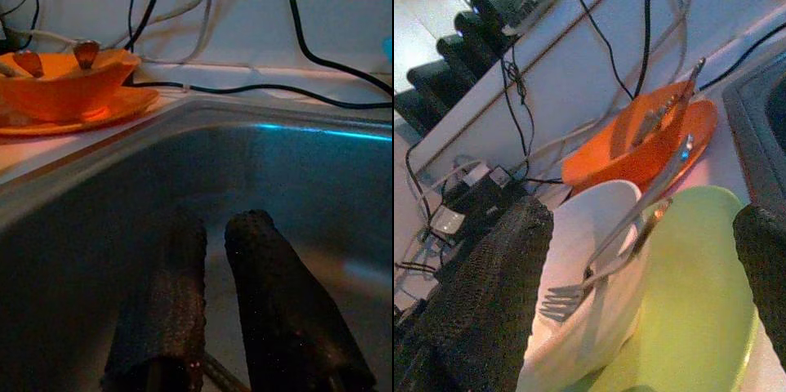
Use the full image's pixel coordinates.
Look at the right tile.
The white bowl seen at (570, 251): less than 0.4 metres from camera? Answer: yes
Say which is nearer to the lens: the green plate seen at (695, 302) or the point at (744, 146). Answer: the green plate seen at (695, 302)
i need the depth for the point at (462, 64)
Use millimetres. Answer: 642 millimetres
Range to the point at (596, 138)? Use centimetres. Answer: 45.9 centimetres
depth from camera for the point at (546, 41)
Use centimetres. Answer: 50.3 centimetres
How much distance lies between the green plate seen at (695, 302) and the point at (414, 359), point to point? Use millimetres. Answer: 160 millimetres
